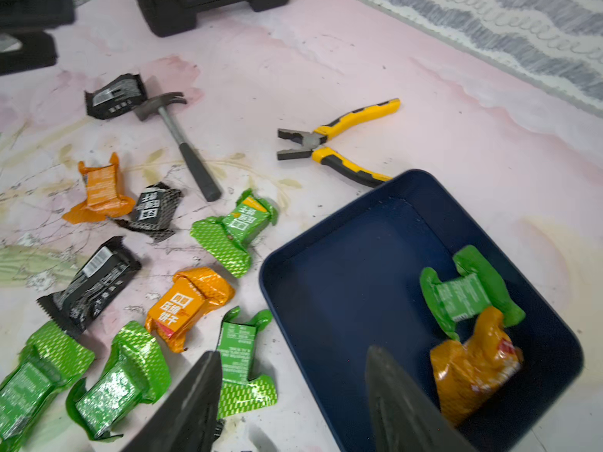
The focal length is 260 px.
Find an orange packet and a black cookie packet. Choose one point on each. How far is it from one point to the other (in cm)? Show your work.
Orange packet: at (201, 292), depth ≈ 24.5 cm
Black cookie packet: at (152, 213), depth ≈ 27.0 cm
Difference in the image plane ≈ 9.1 cm
Depth difference = 27.0 - 24.5 = 2.5 cm
Straight-line distance = √(difference in the image plane² + depth difference²) = √(9.1² + 2.5²) = 9.4 cm
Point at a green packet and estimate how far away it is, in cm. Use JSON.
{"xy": [54, 359], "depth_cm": 22.9}
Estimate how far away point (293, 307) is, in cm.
25.1
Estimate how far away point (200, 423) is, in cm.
7.1
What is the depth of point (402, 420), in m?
0.064
